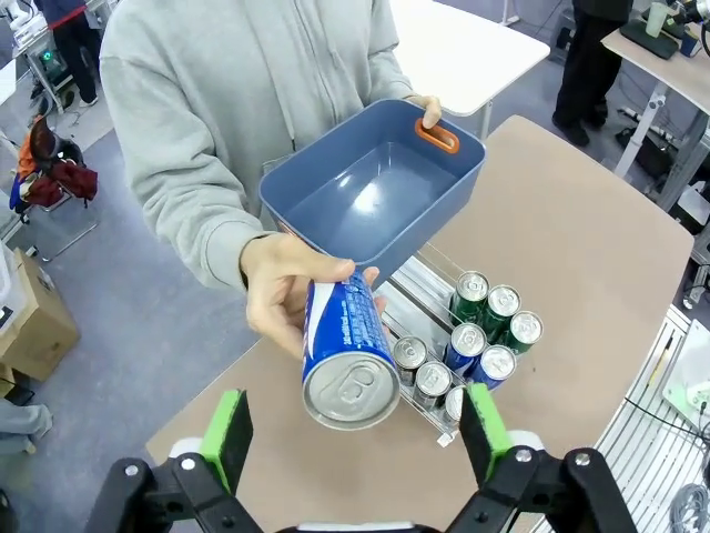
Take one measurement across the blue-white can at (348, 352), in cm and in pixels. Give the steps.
Real size ~ 4.8 cm
Endpoints: (303, 365), (386, 343)
Size in the image = sqrt((386 - 303)**2 + (365 - 343)**2) = 86 px
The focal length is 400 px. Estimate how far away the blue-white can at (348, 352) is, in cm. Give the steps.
Depth = focal length * real size / size in the image = 400 * 4.8 / 86 = 22.3 cm
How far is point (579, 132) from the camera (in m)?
2.034
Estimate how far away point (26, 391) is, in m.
1.535
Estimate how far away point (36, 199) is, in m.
1.725
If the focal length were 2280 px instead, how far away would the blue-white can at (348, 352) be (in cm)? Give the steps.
Depth = focal length * real size / size in the image = 2280 * 4.8 / 86 = 127.3 cm
